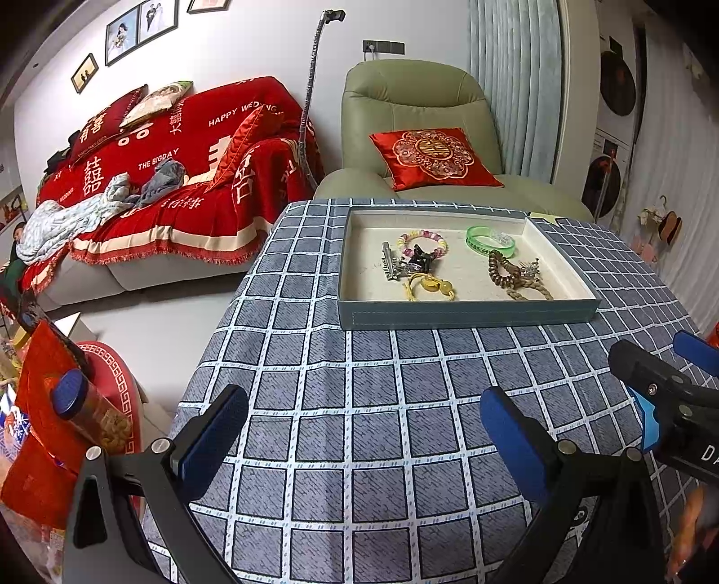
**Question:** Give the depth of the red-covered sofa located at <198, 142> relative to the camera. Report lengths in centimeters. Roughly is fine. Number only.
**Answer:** 112

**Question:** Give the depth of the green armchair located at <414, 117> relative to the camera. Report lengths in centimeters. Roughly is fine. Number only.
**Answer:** 103

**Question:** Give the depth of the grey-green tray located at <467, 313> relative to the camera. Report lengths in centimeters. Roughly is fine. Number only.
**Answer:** 24

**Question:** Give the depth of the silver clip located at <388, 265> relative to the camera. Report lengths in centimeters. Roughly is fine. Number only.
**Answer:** 31

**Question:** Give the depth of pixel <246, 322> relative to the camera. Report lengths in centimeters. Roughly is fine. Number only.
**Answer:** 26

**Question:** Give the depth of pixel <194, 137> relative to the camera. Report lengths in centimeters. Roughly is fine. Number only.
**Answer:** 110

